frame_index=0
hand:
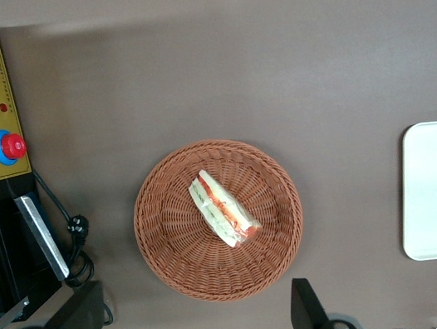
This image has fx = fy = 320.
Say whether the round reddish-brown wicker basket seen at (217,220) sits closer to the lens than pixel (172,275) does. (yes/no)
Yes
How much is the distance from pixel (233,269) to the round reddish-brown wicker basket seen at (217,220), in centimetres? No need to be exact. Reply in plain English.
About 15 cm apart.
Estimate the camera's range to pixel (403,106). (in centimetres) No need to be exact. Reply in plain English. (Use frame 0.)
Roughly 57 cm.
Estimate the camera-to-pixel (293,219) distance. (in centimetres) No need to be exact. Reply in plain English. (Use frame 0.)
Somewhere near 55 cm.
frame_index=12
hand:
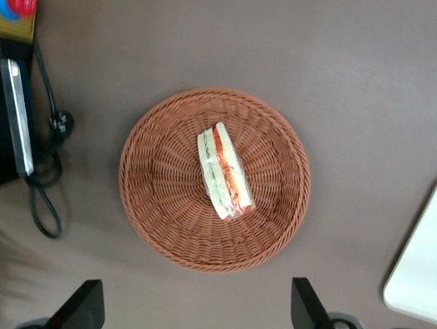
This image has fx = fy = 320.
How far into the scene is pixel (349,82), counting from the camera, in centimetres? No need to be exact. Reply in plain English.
Pixel (349,82) sits about 49 cm away.
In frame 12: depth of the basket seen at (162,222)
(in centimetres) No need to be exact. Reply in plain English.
That's 55 cm.
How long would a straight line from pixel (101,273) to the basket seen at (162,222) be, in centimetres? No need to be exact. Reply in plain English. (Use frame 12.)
My estimate is 17 cm.
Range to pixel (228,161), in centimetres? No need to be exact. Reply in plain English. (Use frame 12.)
45 cm, roughly.
